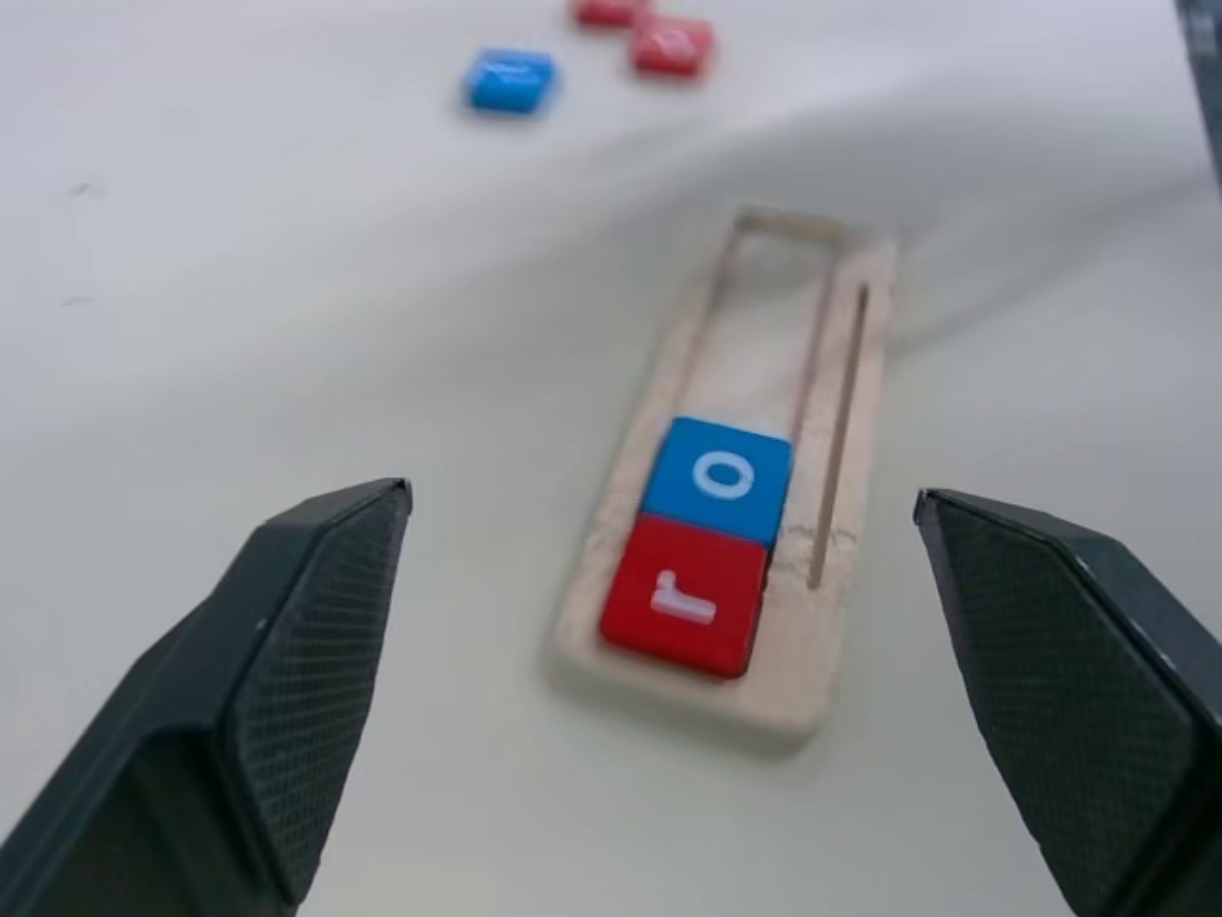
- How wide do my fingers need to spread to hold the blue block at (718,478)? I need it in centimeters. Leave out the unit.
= 3.3
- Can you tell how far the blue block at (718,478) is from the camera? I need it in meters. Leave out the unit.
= 0.193
